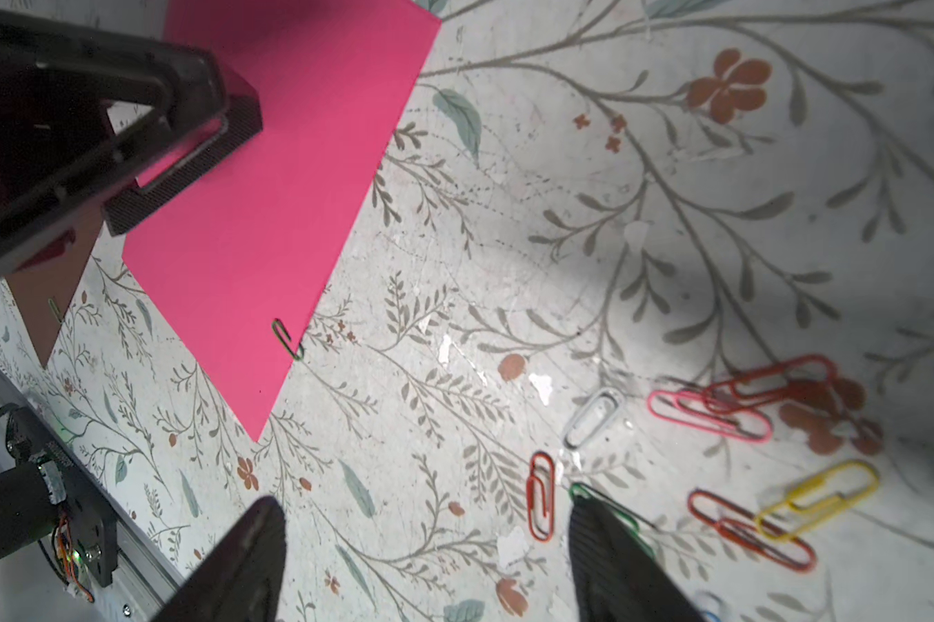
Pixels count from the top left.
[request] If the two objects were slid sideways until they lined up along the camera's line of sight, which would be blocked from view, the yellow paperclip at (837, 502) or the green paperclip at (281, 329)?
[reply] The green paperclip.
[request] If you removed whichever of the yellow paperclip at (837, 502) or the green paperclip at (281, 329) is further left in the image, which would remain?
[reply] The yellow paperclip.
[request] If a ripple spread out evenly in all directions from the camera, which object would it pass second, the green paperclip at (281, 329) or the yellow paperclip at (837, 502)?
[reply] The green paperclip.
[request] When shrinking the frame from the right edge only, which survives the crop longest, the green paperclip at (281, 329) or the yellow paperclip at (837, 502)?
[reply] The green paperclip.
